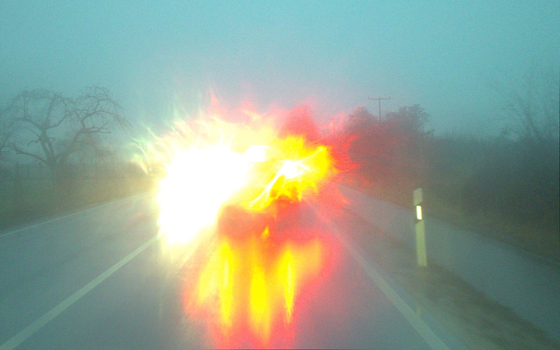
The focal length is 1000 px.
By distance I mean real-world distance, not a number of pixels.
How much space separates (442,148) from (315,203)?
24.7 meters

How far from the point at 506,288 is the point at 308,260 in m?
8.05

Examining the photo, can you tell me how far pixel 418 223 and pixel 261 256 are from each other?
692 centimetres

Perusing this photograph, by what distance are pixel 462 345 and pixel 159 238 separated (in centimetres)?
993

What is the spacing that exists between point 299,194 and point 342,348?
40.5 ft

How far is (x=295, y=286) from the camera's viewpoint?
2029 centimetres

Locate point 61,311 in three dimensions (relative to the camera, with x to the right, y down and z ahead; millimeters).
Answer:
(-2089, 1339, 9616)

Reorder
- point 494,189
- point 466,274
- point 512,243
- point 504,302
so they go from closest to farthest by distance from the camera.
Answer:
point 504,302 < point 466,274 < point 512,243 < point 494,189

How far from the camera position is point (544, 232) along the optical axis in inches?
808

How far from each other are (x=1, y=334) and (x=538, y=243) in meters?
14.1

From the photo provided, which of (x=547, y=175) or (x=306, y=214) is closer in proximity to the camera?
(x=306, y=214)

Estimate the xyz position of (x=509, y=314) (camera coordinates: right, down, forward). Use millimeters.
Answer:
(2416, 1483, 10441)

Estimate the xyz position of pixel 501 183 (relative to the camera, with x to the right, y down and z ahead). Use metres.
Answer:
(6.42, 0.34, 28.67)

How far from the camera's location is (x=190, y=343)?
26.7ft

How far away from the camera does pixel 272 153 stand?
20428 mm

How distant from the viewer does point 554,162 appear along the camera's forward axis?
23.3m

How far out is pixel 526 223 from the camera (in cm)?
2382

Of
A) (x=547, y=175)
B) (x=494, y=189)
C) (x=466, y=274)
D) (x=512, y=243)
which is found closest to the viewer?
(x=466, y=274)

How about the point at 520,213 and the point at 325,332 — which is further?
the point at 520,213

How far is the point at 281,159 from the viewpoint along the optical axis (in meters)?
20.3

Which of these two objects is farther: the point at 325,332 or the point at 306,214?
the point at 306,214

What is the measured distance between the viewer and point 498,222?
24.1m

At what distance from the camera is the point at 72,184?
46.5 m
